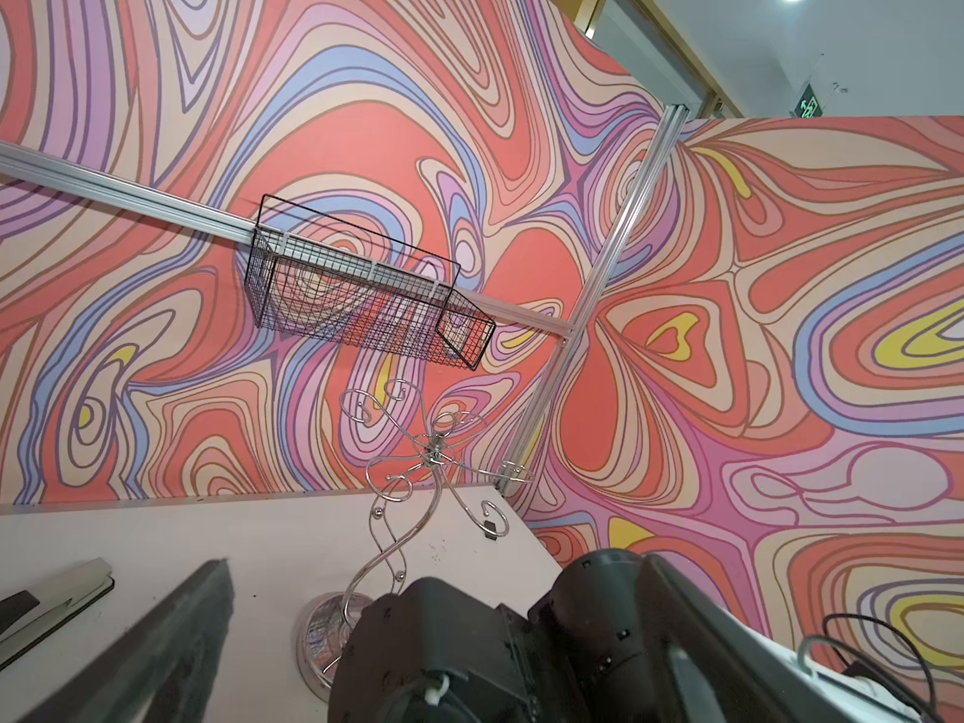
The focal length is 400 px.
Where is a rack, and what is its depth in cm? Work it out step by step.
Position in the image: (338, 282)
Opposite edges: (249, 257), (481, 309)
Apparent size = √((481 - 249)² + (309 - 257)²) = 238 px
True size ≈ 45.3 cm
Distance from the camera = focal length · true size / apparent size = 400 · 45.3 / 238 = 76.1 cm
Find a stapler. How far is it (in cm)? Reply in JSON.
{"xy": [9, 626], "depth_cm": 42.0}
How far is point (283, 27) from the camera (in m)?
0.544
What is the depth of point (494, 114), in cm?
73.7
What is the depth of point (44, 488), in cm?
61.2
